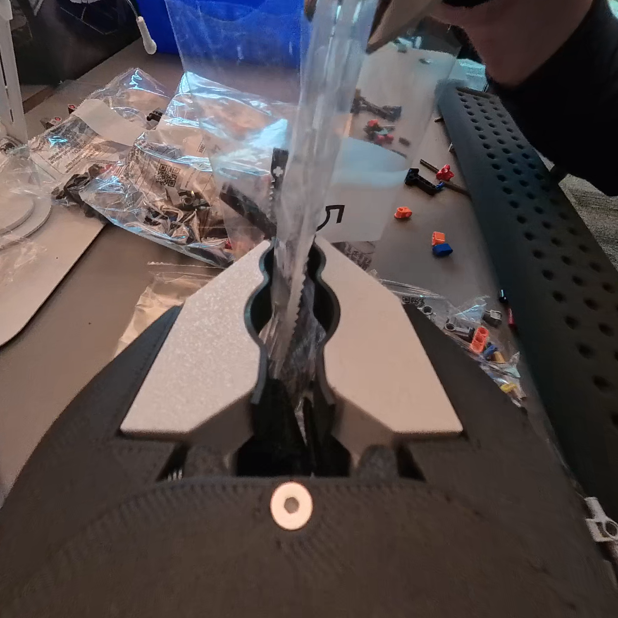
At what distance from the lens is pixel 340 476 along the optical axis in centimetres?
17.9

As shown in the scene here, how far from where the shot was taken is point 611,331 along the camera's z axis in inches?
9.45

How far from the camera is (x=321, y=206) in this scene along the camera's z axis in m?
0.098

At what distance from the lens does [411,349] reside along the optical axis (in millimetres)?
83

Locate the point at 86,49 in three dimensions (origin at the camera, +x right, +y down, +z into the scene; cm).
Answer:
(-31.3, -36.4, 41.7)

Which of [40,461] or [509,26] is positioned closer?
[40,461]

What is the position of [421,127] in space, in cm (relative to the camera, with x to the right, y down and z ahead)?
(5.4, -8.9, 15.6)

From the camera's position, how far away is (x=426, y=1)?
10.9cm

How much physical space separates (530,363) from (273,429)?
176 mm

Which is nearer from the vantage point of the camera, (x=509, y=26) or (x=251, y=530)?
(x=251, y=530)

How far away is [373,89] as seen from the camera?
0.411ft

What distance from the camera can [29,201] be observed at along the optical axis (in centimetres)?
25.1

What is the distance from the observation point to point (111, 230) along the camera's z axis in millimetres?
262

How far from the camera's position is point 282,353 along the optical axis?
0.439ft

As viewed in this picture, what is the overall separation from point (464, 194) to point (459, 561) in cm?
37.0

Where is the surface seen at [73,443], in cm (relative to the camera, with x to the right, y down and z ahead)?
(-4.3, 2.4, 6.2)

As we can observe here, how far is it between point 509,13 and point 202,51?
7.95 inches

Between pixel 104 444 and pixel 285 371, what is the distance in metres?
0.100

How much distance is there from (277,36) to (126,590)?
0.608 feet

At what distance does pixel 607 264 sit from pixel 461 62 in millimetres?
557
